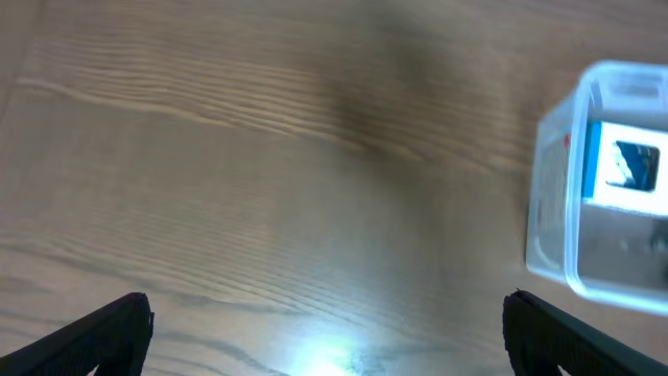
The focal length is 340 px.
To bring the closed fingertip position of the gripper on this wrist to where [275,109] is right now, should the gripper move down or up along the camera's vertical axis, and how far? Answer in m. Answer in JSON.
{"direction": "up", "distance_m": 0.125}

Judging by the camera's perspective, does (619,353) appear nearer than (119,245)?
Yes

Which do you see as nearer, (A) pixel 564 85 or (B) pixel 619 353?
(B) pixel 619 353

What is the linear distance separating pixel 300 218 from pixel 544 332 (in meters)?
0.302

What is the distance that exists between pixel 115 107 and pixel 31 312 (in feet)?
0.815

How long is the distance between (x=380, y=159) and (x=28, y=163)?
1.369 ft

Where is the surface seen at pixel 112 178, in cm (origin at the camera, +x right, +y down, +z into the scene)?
(-26.0, -1.2, 39.0)

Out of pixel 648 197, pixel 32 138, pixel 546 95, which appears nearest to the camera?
pixel 648 197

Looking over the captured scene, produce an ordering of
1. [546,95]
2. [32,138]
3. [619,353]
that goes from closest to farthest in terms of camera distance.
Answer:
[619,353] → [546,95] → [32,138]

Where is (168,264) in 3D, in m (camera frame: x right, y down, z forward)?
(-0.183, 0.083, 0.369)

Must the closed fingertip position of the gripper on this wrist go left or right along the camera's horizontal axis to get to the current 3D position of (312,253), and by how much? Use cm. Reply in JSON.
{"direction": "left", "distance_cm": 2.4}

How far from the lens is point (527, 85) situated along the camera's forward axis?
370mm

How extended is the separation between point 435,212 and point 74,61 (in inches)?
18.66

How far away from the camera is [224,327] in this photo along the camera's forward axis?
13.91 inches

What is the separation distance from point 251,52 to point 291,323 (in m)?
0.310

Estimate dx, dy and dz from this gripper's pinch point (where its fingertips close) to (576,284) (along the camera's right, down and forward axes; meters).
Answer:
(0.175, 0.036, 0.148)

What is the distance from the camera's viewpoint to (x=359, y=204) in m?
0.363

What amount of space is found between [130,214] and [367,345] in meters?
0.296

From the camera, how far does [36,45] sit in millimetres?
428

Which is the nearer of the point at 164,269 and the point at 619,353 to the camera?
the point at 619,353

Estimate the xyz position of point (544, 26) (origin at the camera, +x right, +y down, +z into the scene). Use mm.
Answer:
(235, -183, 379)

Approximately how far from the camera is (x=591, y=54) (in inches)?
14.53

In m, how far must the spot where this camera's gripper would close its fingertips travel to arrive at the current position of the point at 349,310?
0.268

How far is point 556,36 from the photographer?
0.376 metres

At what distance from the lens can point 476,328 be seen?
1.096ft

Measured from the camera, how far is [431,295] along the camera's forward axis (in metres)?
0.343

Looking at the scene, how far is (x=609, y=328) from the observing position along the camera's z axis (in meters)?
0.325
